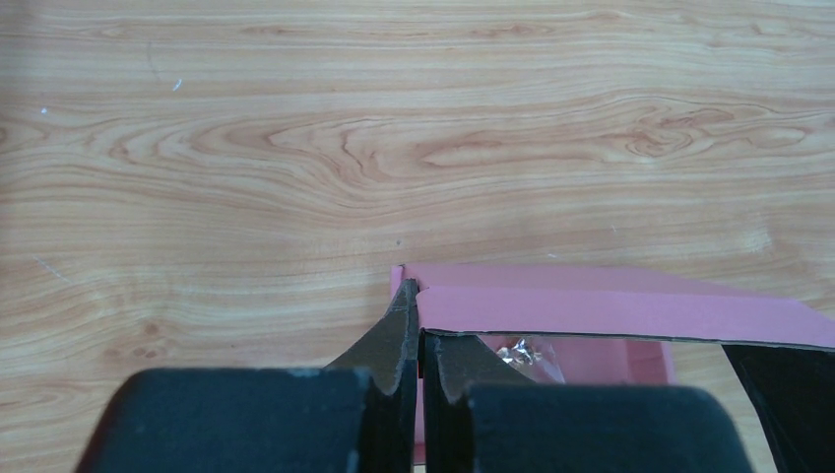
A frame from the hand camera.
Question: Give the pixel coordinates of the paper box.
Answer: (x=591, y=304)

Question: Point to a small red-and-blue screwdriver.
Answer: I'd need a view that shows the small red-and-blue screwdriver, and this one doesn't.

